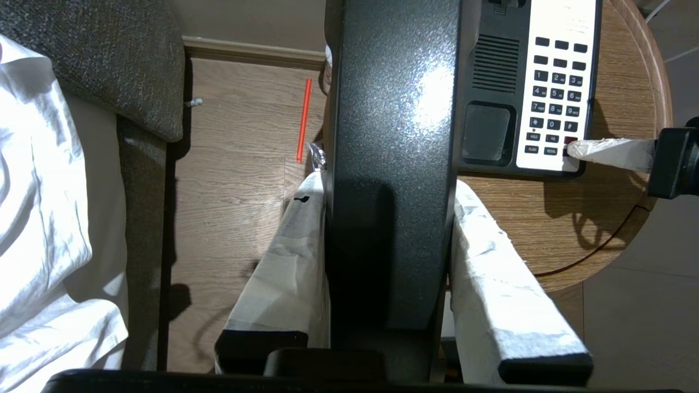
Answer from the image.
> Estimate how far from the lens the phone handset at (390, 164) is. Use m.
0.101 meters
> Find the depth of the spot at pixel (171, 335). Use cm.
85.5 centimeters
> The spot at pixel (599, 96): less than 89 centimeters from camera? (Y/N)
Y
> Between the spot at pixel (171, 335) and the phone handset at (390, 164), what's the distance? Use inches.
36.9 inches
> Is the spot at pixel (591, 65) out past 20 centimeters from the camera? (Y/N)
Y
